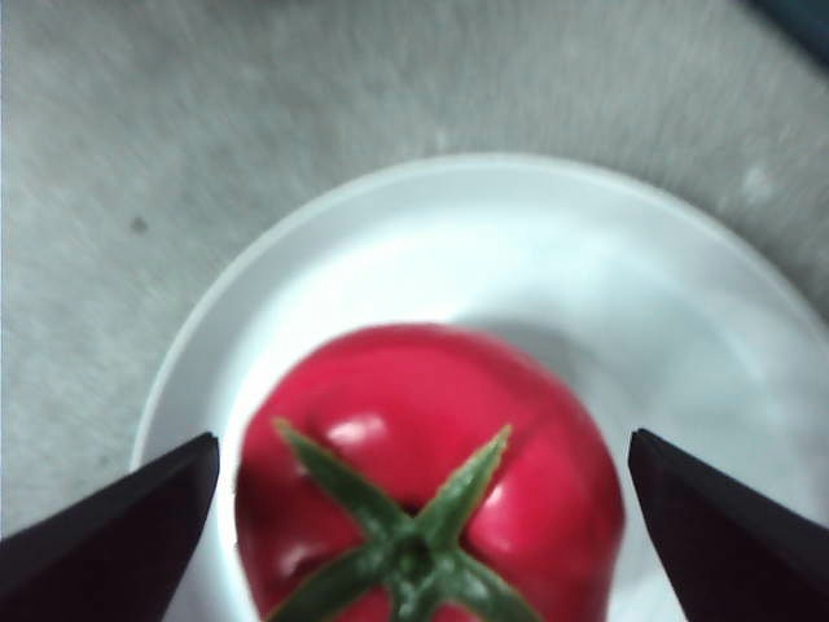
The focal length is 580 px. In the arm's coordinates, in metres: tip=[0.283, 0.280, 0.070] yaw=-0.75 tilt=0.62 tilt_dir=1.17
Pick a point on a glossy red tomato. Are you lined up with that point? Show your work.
Glossy red tomato: pixel (428, 454)
Where the gripper would land if it went straight down: (429, 449)
Offset right in the picture ≈ 0.005 m
Offset up in the picture ≈ -0.001 m
Picture right, in the arm's axes = (cos(yaw), sin(yaw)) = (cos(-0.75), sin(-0.75)) = (0.732, -0.682)
Picture up, in the arm's axes = (-sin(yaw), cos(yaw)) = (0.682, 0.732)
Move = offset right · picture right + offset up · picture up = 0.005 · (0.732, -0.682) + (-0.001) · (0.682, 0.732) = (0.003, -0.004) m
Goal = tip + move = (0.283, 0.280) + (0.003, -0.004) = (0.286, 0.276) m
Distance to move = √(0.003² + (-0.004)²) = 0.005 m
Lined up (within 0.02 m)? 0.005 < 0.02, so yes
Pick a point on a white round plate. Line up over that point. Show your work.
White round plate: pixel (518, 248)
Where the gripper would land if it went straight down: (429, 449)
Offset right in the picture ≈ 0.017 m
Offset up in the picture ≈ 0.053 m
Picture right, in the arm's axes = (cos(yaw), sin(yaw)) = (cos(-0.75), sin(-0.75)) = (0.732, -0.682)
Picture up, in the arm's axes = (-sin(yaw), cos(yaw)) = (0.682, 0.732)
Move = offset right · picture right + offset up · picture up = 0.017 · (0.732, -0.682) + 0.053 · (0.682, 0.732) = (0.049, 0.027) m
Goal = tip + move = (0.283, 0.280) + (0.049, 0.027) = (0.332, 0.307) m
Distance to move = √(0.049² + 0.027²) = 0.056 m
Lined up already (within 0.02 m)? 0.056 ≥ 0.02, so no
